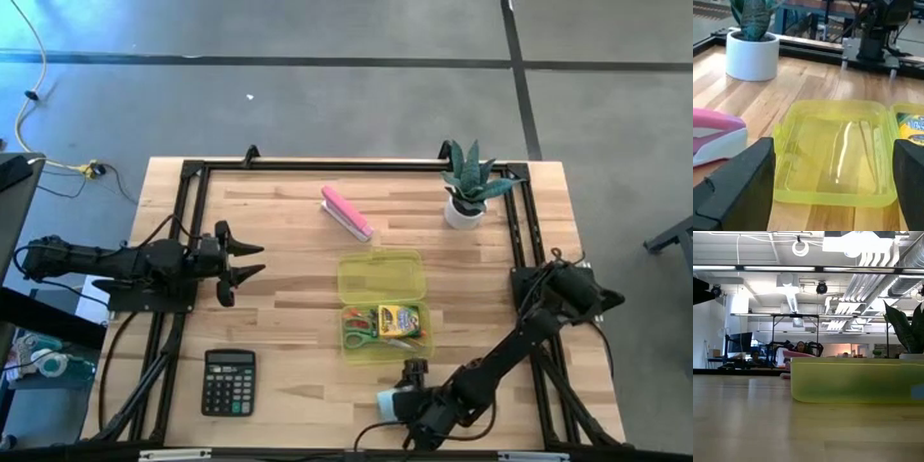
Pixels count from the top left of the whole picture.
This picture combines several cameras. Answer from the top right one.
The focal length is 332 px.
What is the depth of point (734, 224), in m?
0.06
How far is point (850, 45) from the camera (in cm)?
78.6
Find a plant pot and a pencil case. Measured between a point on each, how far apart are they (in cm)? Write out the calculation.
Plant pot: pixel (752, 54), depth ≈ 58.6 cm
Pencil case: pixel (837, 151), depth ≈ 42.2 cm
Offset across the image ≈ 19.9 cm
Depth offset = 58.6 − 42.2 = 16.4 cm
Total distance = √(offset across the image² + depth offset²) = √(19.9² + 16.4²) = 25.8 cm
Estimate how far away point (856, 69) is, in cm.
72.6
